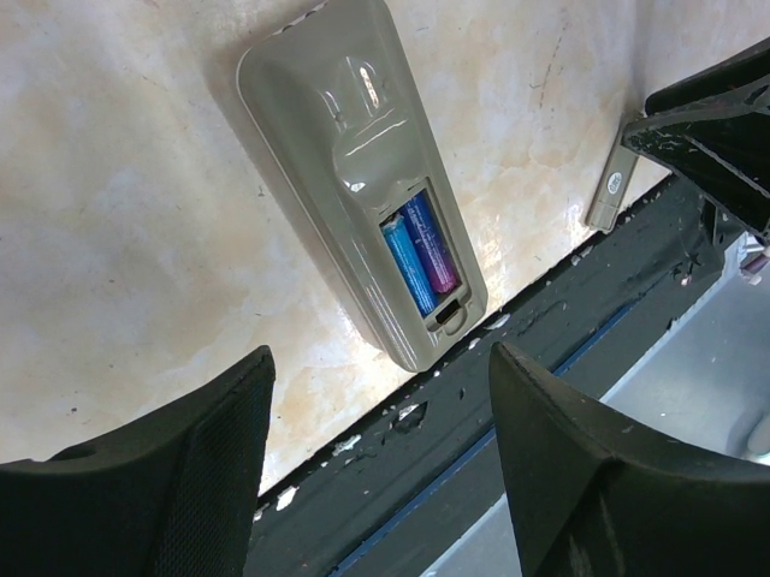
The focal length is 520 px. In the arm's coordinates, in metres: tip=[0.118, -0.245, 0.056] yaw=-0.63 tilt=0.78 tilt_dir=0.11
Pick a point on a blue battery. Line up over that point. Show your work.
Blue battery: pixel (396, 233)
Going straight down, the gripper lands at: (307, 303)
Gap right in the image ≈ 0.023 m
Gap up in the image ≈ 0.026 m
Image right, in the arm's axes = (cos(yaw), sin(yaw)) = (cos(-0.63), sin(-0.63)) = (0.808, -0.589)
Image up, in the arm's axes = (-sin(yaw), cos(yaw)) = (0.589, 0.808)
Move = gap right × image right + gap up × image up = 0.023 × (0.808, -0.589) + 0.026 × (0.589, 0.808) = (0.034, 0.007) m
New position = tip + move = (0.118, -0.245) + (0.034, 0.007) = (0.152, -0.238) m
Distance to move = √(0.034² + 0.007²) = 0.035 m
Lined up to begin with (within 0.02 m)? 0.035 ≥ 0.02, so no
